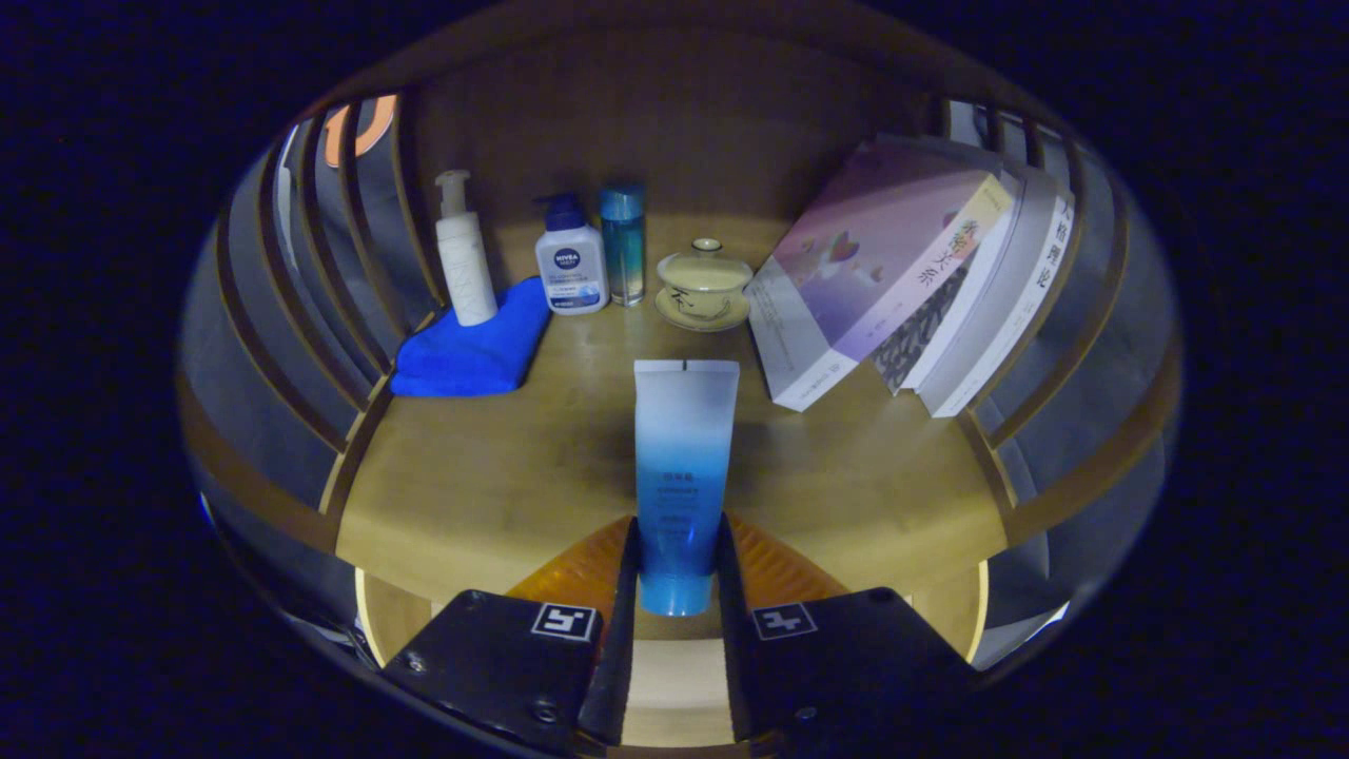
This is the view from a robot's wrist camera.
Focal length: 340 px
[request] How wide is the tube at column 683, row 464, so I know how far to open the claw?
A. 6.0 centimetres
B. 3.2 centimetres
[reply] B
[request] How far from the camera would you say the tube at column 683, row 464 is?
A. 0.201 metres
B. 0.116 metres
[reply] B
